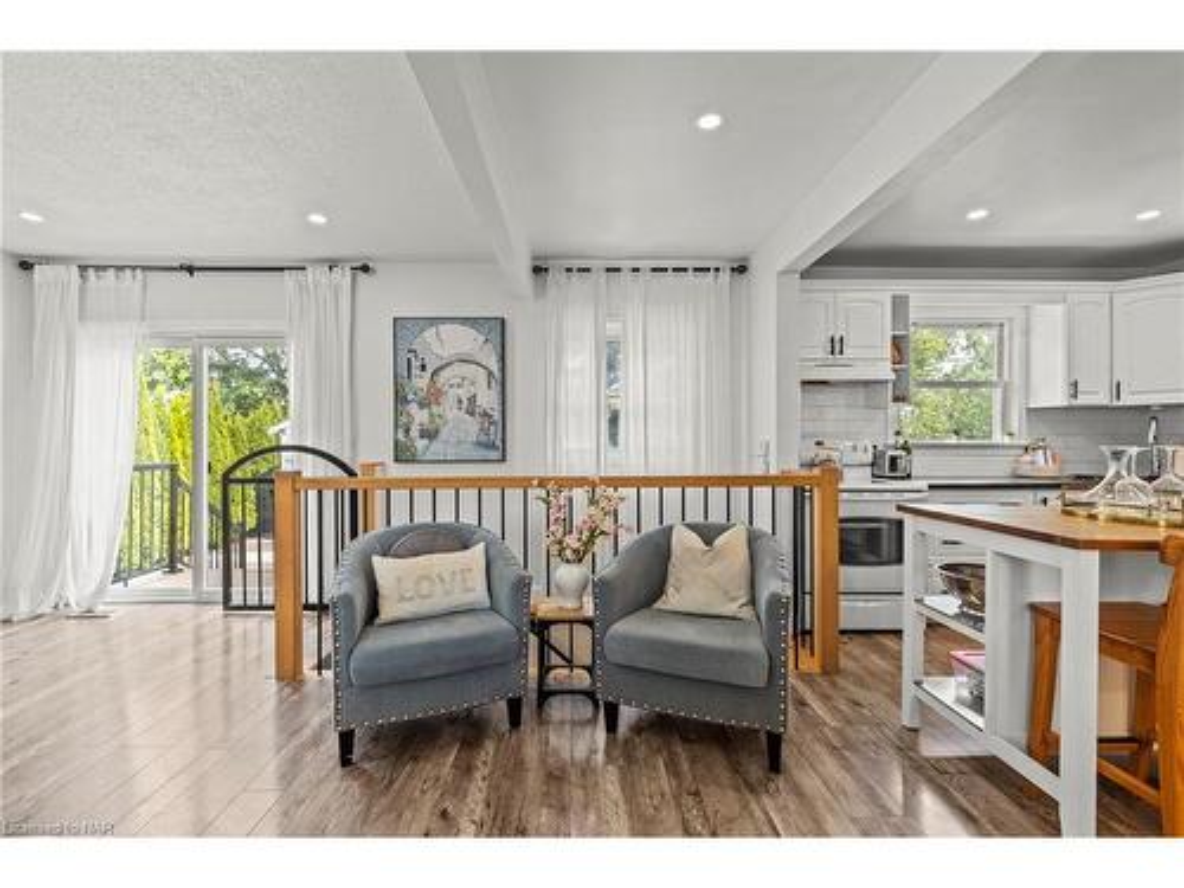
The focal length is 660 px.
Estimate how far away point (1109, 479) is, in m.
2.39
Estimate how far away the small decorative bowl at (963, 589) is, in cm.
255.9
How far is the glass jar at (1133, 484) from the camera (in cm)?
227.1
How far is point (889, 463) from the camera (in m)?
4.70
